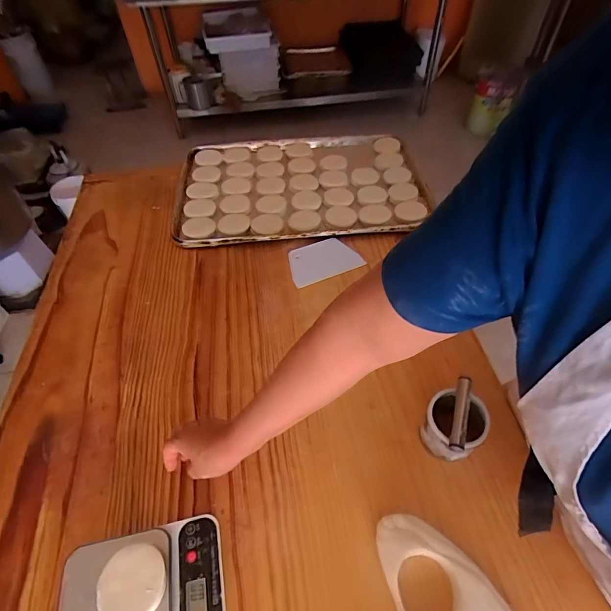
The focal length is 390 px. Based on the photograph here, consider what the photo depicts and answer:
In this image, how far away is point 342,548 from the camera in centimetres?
52.5

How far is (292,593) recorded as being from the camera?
19.32 inches

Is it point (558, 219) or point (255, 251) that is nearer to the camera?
point (558, 219)

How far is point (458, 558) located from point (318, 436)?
23.7 centimetres

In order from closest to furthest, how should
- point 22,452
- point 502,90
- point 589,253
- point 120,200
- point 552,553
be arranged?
point 589,253 → point 552,553 → point 22,452 → point 120,200 → point 502,90

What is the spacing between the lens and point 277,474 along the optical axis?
0.578m

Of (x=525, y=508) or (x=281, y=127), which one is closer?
(x=525, y=508)

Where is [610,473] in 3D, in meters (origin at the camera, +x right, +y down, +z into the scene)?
(0.198, 0.109, 0.253)

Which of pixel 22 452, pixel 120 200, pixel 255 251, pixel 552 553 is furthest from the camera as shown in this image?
pixel 120 200

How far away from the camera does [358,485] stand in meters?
0.574

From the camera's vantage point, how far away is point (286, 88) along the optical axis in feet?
6.222

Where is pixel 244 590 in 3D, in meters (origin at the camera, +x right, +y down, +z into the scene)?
(-0.076, 0.356, 0.488)

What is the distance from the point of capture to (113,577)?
444 mm

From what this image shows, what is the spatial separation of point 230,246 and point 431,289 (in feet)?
2.129

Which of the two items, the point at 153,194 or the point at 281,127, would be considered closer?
the point at 153,194

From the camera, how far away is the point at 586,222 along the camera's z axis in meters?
0.204

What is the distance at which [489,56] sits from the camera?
180.6 cm

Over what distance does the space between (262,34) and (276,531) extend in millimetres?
1830

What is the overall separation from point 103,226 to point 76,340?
322 millimetres

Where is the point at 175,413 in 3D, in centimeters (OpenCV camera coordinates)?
(-22.0, 18.3, 65.8)

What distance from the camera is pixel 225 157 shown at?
108.1cm

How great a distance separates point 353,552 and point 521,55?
2153 mm

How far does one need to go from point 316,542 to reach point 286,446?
0.134m
